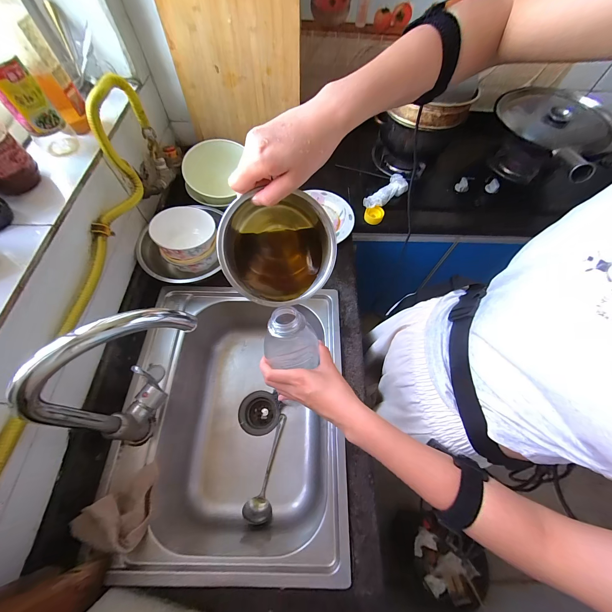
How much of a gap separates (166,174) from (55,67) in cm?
23.8

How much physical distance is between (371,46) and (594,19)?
92.8 cm

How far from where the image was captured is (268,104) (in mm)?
710

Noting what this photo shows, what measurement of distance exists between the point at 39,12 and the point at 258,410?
3.248 ft

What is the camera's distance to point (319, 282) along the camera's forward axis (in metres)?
0.312

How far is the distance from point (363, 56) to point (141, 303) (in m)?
1.077

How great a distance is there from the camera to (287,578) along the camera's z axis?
16.33 inches

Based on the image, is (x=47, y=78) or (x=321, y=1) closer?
(x=47, y=78)

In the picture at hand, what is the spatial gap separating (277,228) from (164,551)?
55.5 cm

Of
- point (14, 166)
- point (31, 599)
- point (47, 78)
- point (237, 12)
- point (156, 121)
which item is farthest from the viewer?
point (156, 121)

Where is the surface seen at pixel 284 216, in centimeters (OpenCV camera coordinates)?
(-2.9, -12.1, 35.6)

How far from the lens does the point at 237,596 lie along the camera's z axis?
0.407 meters

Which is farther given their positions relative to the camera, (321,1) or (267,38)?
(321,1)

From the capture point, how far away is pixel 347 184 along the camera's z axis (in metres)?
0.874

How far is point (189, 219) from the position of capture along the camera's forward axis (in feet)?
2.074

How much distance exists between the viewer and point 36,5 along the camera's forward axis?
513mm

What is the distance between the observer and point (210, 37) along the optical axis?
0.592m

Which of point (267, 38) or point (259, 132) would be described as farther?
point (267, 38)

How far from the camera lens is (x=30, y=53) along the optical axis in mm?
420

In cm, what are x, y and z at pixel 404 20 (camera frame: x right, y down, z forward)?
(30.9, -89.5, 82.6)

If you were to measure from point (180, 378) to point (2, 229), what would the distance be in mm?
449

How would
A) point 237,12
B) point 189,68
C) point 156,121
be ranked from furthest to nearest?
point 156,121 > point 189,68 > point 237,12

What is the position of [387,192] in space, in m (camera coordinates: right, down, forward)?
(0.244, -0.338, 0.785)
